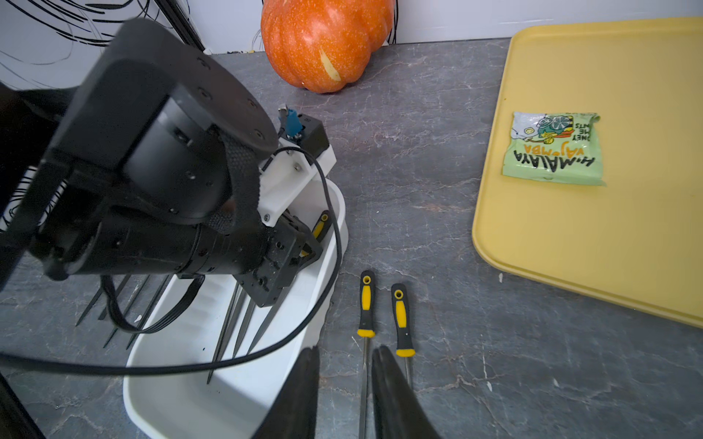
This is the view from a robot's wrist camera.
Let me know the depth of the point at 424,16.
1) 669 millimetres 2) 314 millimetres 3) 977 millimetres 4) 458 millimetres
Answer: 4)
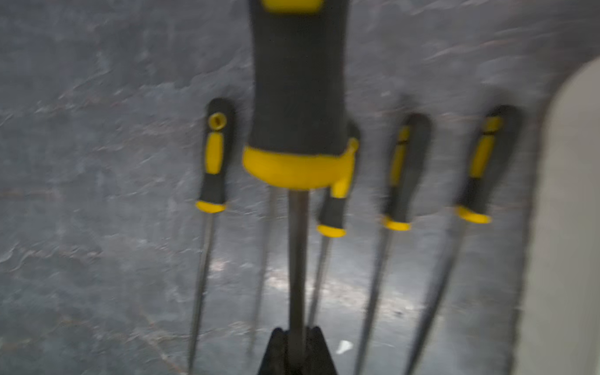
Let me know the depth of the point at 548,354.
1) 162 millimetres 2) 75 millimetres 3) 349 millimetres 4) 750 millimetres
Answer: 1)
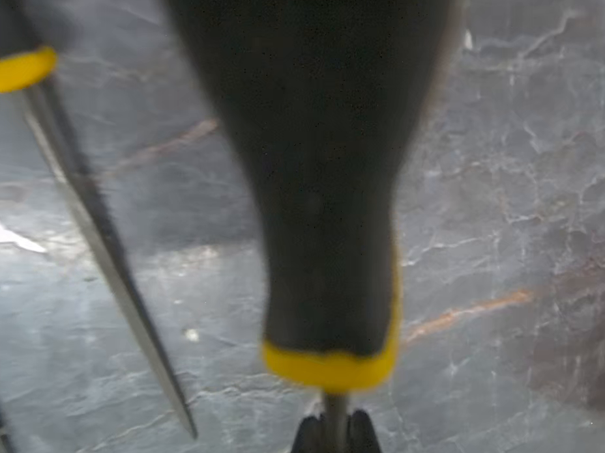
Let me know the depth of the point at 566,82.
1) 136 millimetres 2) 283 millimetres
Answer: 1)
